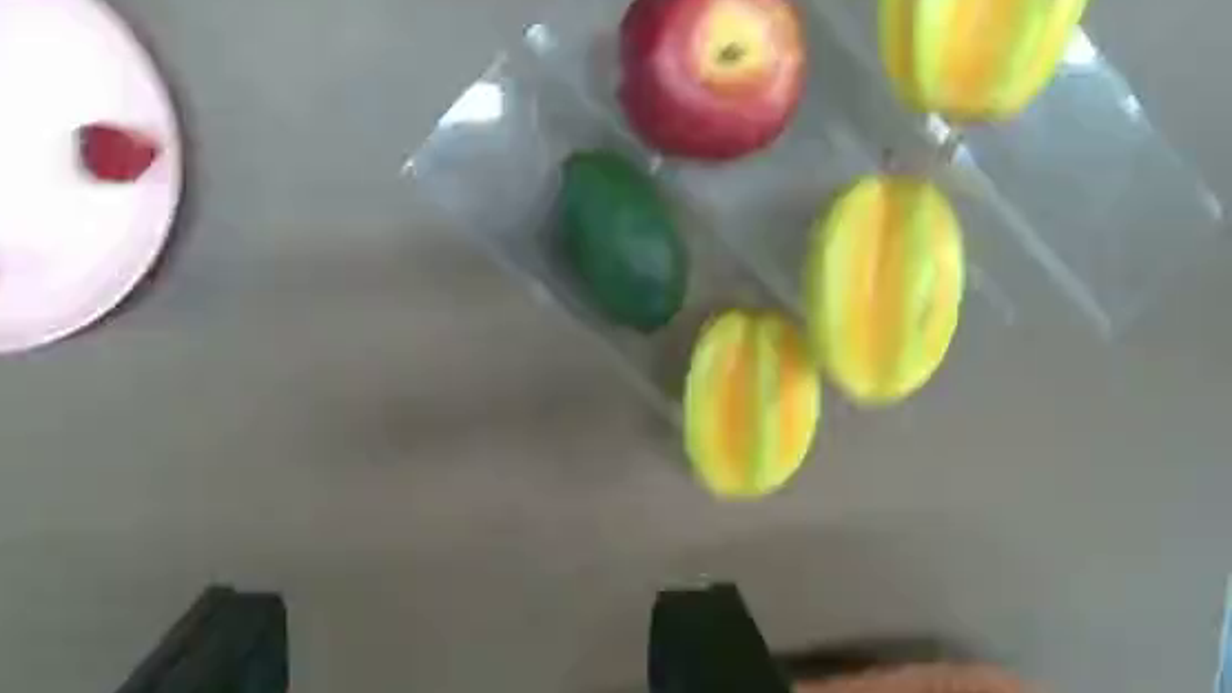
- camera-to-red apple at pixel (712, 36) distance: 331 millimeters
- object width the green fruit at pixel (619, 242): 55 millimeters
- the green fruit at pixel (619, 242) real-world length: 96 millimeters
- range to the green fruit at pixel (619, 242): 419 millimeters
